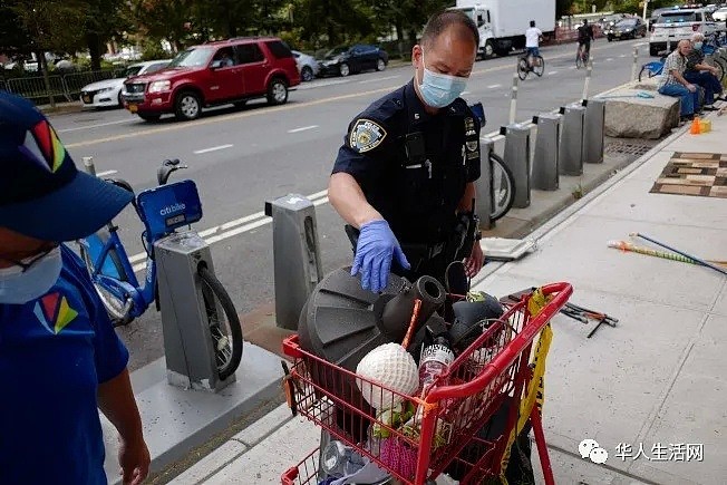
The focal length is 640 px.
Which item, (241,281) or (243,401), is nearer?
(243,401)

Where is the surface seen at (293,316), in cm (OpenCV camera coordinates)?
(-48, 50, 434)

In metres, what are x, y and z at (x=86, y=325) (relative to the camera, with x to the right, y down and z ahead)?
(-0.66, 0.20, 1.52)

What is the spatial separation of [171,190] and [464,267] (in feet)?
5.92

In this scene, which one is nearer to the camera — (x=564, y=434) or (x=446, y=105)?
(x=446, y=105)

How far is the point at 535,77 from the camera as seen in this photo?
819 inches

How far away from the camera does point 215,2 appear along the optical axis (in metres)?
29.4

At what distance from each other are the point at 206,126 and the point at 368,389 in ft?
42.1

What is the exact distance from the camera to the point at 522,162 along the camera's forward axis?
667 centimetres

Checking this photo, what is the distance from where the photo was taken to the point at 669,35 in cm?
2306

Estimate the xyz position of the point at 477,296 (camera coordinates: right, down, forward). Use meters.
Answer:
(0.39, 0.18, 2.16)

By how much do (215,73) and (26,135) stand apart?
14.7 m

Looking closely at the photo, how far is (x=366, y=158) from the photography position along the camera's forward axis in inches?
94.0

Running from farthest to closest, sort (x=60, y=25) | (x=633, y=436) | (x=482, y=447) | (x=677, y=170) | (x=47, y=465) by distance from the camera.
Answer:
(x=60, y=25)
(x=677, y=170)
(x=633, y=436)
(x=482, y=447)
(x=47, y=465)

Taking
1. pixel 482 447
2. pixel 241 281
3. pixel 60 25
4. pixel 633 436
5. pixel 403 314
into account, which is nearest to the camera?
pixel 403 314

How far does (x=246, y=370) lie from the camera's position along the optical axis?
3912 mm

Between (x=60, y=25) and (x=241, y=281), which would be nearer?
(x=241, y=281)

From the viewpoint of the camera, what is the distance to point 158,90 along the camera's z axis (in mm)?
14344

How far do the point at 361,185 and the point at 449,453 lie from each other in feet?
3.51

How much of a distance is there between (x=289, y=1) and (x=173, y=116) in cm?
2057

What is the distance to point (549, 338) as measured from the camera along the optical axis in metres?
2.03

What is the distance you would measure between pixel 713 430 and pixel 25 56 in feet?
86.8

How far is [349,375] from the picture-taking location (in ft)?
5.66
